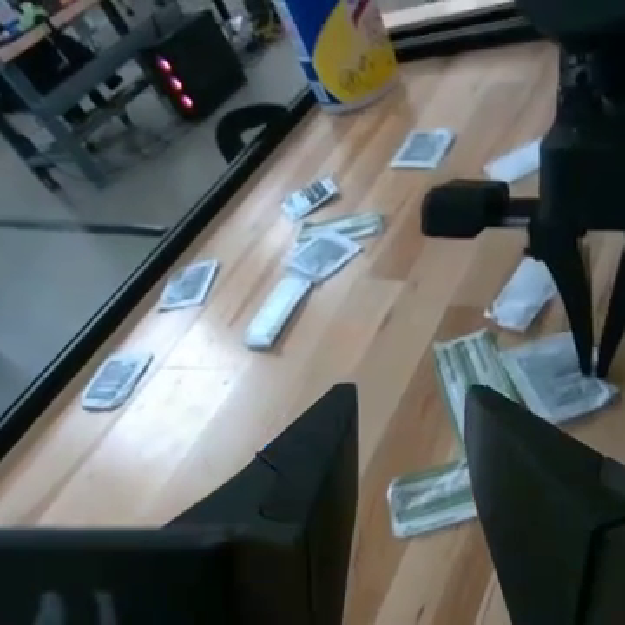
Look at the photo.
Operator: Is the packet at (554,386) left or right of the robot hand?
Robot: right
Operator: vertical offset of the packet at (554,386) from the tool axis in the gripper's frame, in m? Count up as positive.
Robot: -0.088
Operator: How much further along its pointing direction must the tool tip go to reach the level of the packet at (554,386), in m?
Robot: 0.187
